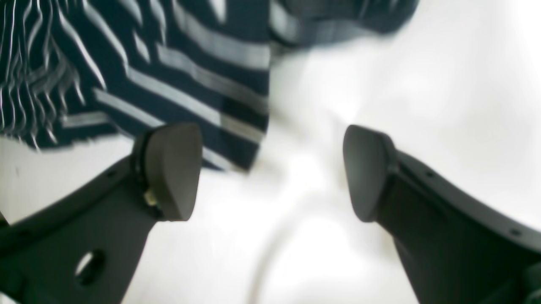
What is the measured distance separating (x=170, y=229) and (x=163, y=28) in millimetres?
174

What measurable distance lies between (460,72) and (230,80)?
0.140 metres

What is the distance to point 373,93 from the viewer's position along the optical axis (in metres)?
0.135

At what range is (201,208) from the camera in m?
0.181

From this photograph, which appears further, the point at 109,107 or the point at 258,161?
the point at 109,107

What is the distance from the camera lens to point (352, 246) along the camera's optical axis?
0.136 m

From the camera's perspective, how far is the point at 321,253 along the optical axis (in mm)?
143

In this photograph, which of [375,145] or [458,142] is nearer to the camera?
[375,145]

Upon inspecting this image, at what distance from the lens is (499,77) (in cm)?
11.2

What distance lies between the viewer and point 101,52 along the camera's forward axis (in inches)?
9.27

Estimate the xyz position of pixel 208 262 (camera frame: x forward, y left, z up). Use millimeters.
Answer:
(177, 48, -84)

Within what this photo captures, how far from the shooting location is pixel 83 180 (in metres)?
0.244

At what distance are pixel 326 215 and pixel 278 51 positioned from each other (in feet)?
0.371

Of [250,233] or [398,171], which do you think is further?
[250,233]

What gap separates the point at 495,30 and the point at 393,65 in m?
0.048

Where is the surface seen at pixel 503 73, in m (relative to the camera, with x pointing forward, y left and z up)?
(0.111, -0.114, 0.039)

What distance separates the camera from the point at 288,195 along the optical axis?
154 mm

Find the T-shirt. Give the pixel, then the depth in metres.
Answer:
(169,63), 0.199 metres
